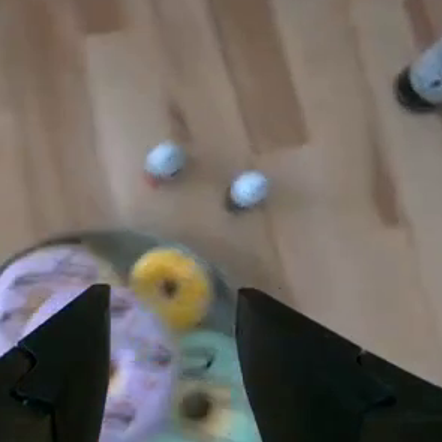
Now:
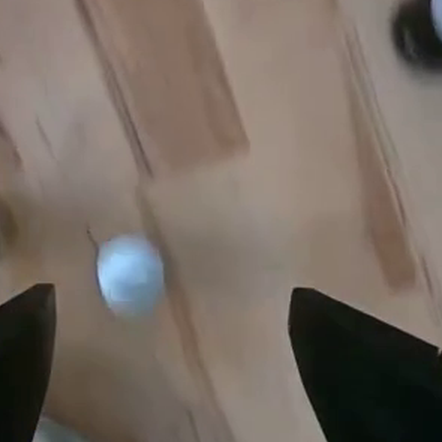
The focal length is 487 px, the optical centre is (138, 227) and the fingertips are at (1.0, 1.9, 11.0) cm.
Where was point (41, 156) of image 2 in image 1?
[203, 139]
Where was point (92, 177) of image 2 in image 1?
[227, 151]
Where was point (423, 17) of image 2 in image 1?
[406, 79]
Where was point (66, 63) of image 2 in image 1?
[217, 93]
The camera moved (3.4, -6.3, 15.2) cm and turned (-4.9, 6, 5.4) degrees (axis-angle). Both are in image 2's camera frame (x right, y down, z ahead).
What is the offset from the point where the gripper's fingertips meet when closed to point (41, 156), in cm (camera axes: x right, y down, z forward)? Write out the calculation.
Same point in image 1: (203, 139)
Lens distortion: small
With the camera's turn undone = (203, 139) rotated by (4.9, -6, -5.4) degrees = (142, 93)
Shift in x = 142 - 41 = 101 px
Pixels from centre = 142 - 138 = 4 px
Depth = (focal length × move right - pixels from centre × move ahead) / shift = (487 × 3.4 - 4 × 15.2) / 101 = (1655.8 - 60.8) / 101 = 1595 / 101 = 15.8 cm
Right of the camera = (x - centre x) × depth / focal length = (41 - 138) × 15.8 / 487 = -3.1 cm
Down from the camera = (y - centre y) × depth / focal length = (156 - 227) × 15.8 / 487 = -2.3 cm
Offset = (right, down, depth) - fingertips = (-3.1, -2.3, 15.8) - (1.0, 1.9, 11.0) = (-4.1, -4.2, 4.8) cm
Between the fingers? no
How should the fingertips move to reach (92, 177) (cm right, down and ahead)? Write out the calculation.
Same point in image 1: (227, 151)
Lens distortion: small
With the camera's turn undone = (227, 151) rotated by (4.9, -6, -5.4) degrees = (167, 103)
Shift in x = 167 - 92 = 75 px
Pixels from centre = 167 - 138 = 29 px
Depth = (focal length × move right - pixels from centre × move ahead) / shift = (487 × 3.4 - 29 × 15.2) / 75 = (1655.8 - 440.8) / 75 = 1215 / 75 = 16.2 cm
Right of the camera = (x - centre x) × depth / focal length = (92 - 138) × 16.2 / 487 = -1.5 cm
Down from the camera = (y - centre y) × depth / focal length = (177 - 227) × 16.2 / 487 = -1.7 cm
Offset = (right, down, depth) - fingertips = (-1.5, -1.7, 16.2) - (1.0, 1.9, 11.0) = (-2.5, -3.6, 5.2) cm
Between the fingers? no
